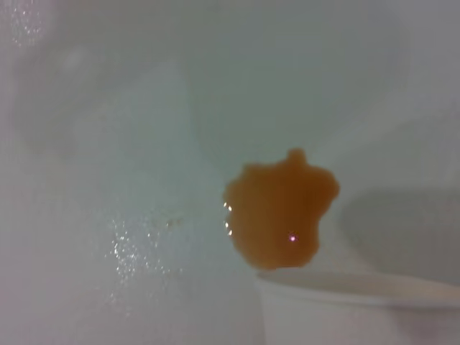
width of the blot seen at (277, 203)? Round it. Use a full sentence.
From the image, the width of the blot seen at (277, 203) is estimated at 5 centimetres.
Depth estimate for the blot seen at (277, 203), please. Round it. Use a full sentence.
From where the picture was taken, the blot seen at (277, 203) is about 21 centimetres away.
